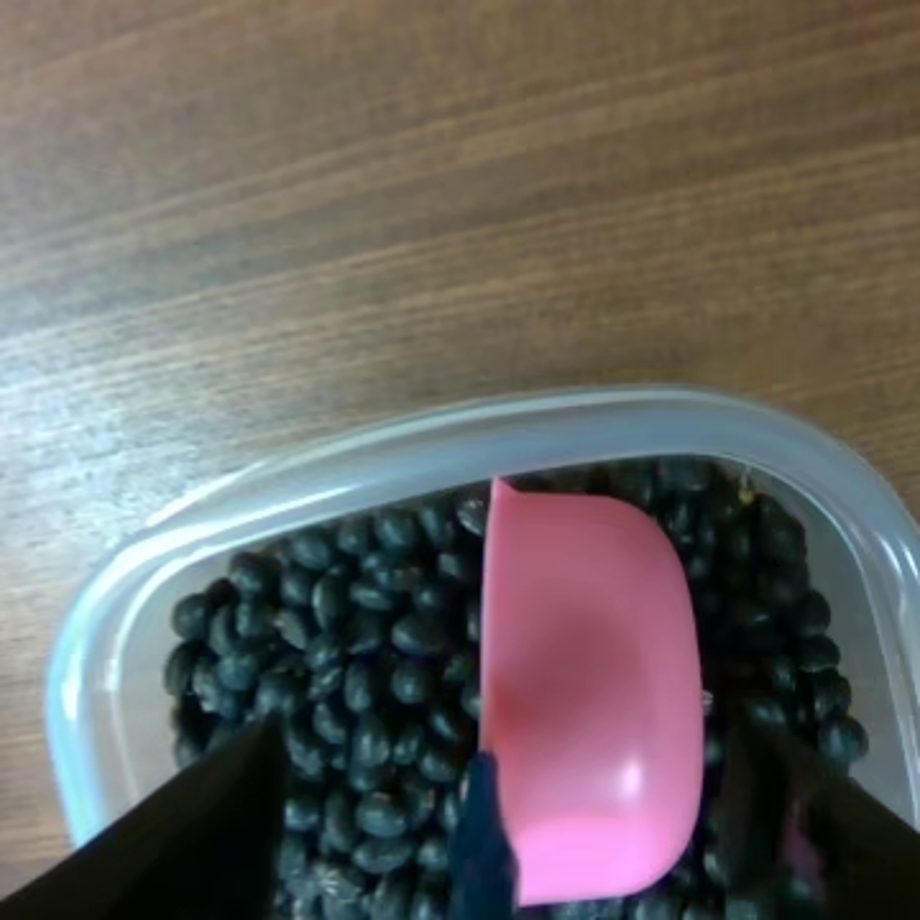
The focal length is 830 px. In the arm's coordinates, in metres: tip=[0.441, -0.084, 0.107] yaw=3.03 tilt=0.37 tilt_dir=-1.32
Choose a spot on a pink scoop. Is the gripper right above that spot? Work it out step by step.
Pink scoop: pixel (591, 675)
Spot straight below the gripper: (544, 678)
Offset right in the image ≈ 0.007 m
Offset up in the image ≈ -0.001 m
Image right, in the arm's axes = (cos(yaw), sin(yaw)) = (cos(3.03), sin(3.03)) = (-0.994, 0.111)
Image up, in the arm's axes = (-sin(yaw), cos(yaw)) = (-0.111, -0.994)
Move = offset right * image right + offset up * image up = 0.007 * (-0.994, 0.111) + (-0.001) * (-0.111, -0.994) = (-0.007, 0.002) m
Target = tip + move = (0.441, -0.084) + (-0.007, 0.002) = (0.434, -0.082) m
Distance to move = sqrt((-0.007)^2 + 0.002^2) = 0.007 m
Lined up (within 0.02 m)? 0.007 < 0.02, so yes
